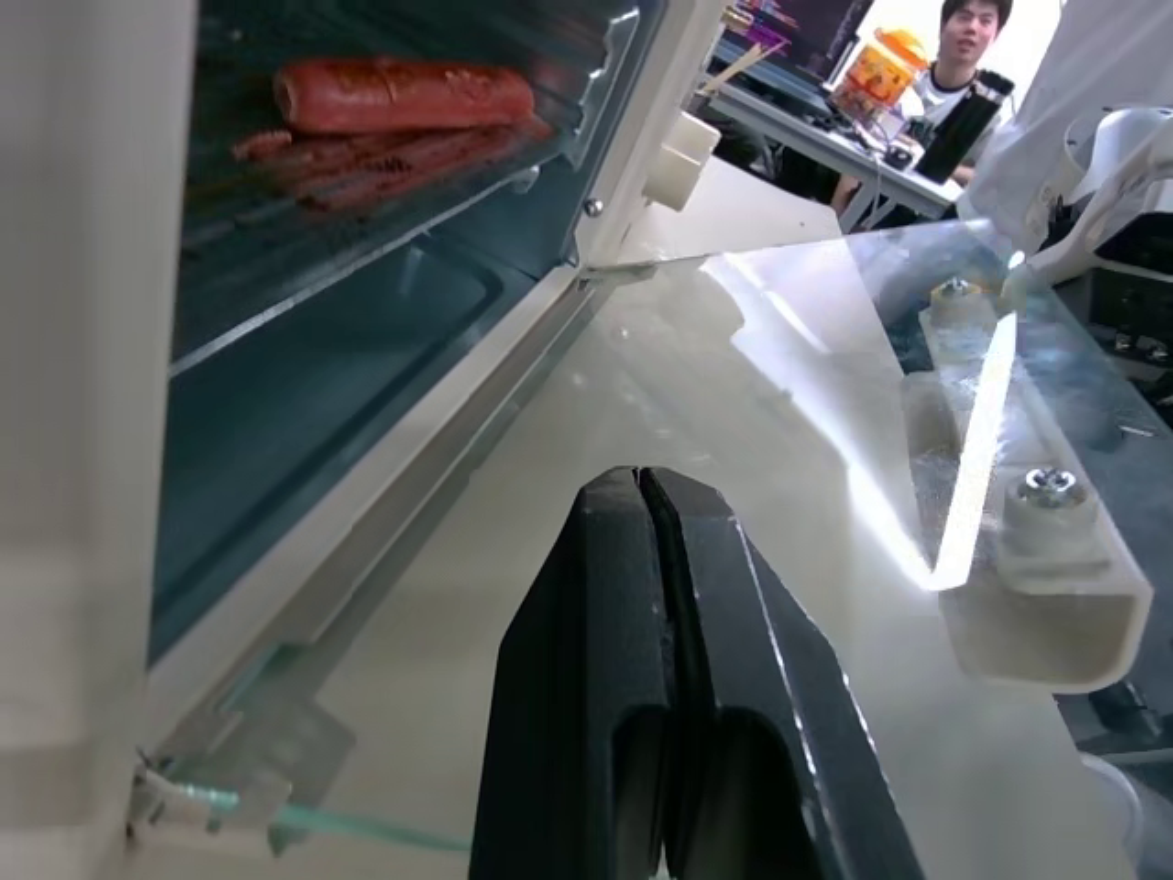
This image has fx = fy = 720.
- the red sausage at pixel (349, 96) width estimate: 2.4 centimetres
